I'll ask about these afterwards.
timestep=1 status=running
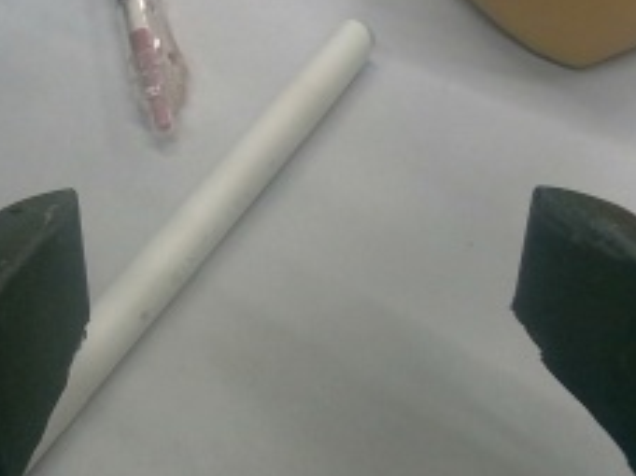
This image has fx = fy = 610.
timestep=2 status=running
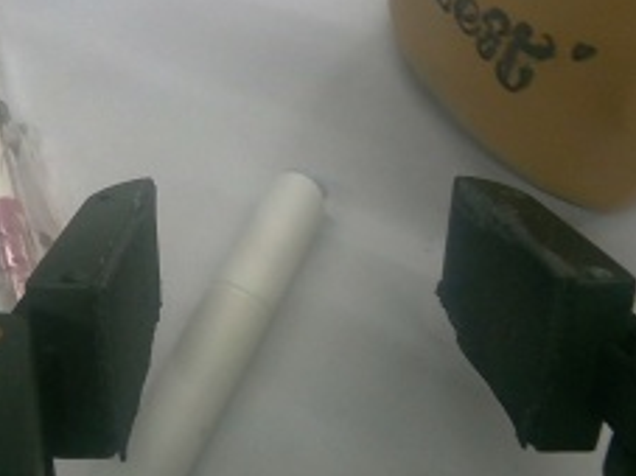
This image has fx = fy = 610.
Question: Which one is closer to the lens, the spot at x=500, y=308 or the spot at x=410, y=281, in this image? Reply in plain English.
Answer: The spot at x=500, y=308, it seems.

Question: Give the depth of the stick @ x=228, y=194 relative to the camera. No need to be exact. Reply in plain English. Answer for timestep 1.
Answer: Somewhere near 0.14 meters.

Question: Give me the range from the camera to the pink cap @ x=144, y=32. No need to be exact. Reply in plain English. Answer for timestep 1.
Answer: It's about 0.17 meters away.

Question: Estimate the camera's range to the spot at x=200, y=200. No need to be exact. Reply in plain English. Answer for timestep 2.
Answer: Depth: 0.13 meters.

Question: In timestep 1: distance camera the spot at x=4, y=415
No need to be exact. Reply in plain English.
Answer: It's roughly 0.07 meters from the lens.

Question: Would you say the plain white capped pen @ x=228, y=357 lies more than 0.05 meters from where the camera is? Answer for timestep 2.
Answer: yep

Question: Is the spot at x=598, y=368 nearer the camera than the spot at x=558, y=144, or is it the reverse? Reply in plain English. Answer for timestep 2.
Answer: the spot at x=598, y=368

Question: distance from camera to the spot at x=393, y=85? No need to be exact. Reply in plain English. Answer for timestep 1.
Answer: The camera is 0.17 meters from the spot at x=393, y=85.

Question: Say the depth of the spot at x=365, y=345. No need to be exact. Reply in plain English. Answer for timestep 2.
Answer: I'd say 0.11 meters.

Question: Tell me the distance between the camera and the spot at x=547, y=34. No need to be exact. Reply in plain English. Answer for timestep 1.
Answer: Its depth is about 0.16 meters.

